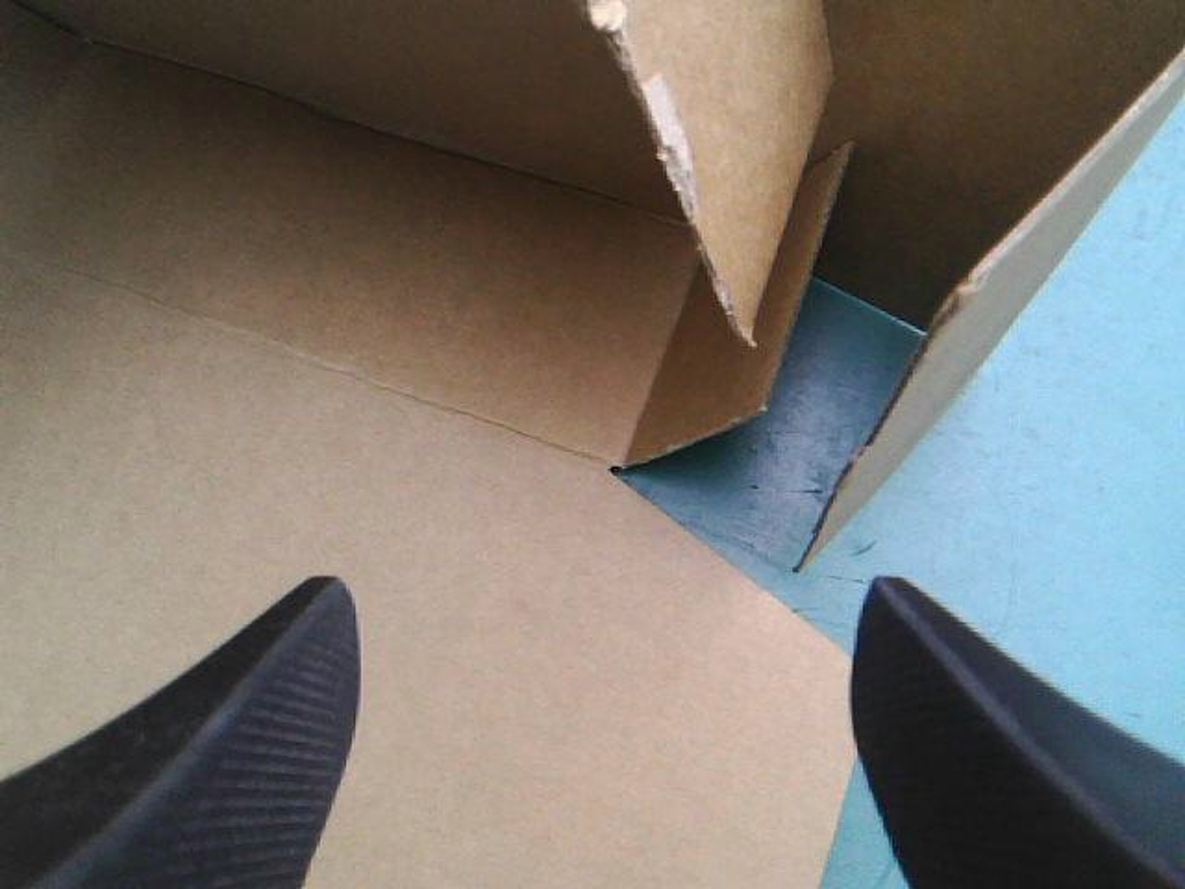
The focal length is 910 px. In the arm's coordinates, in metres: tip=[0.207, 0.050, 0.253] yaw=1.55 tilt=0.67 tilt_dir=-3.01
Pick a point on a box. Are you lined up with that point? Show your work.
Box: pixel (389, 269)
Spot straight below the gripper: (653, 665)
Error right in the picture ≈ -0.099 m
Error up in the picture ≈ 0.140 m
Picture right, in the arm's axes = (cos(yaw), sin(yaw)) = (cos(1.55), sin(1.55)) = (0.021, 1.000)
Picture up, in the arm's axes = (-sin(yaw), cos(yaw)) = (-1.000, 0.021)
Move = error right × picture right + error up × picture up = -0.099 × (0.021, 1.000) + 0.140 × (-1.000, 0.021) = (-0.142, -0.096) m
Target = tip + move = (0.207, 0.050) + (-0.142, -0.096) = (0.065, -0.046) m
Distance to move = √((-0.142)² + (-0.096)²) = 0.171 m
Lined up (within 0.02 m)? 0.171 ≥ 0.02, so no
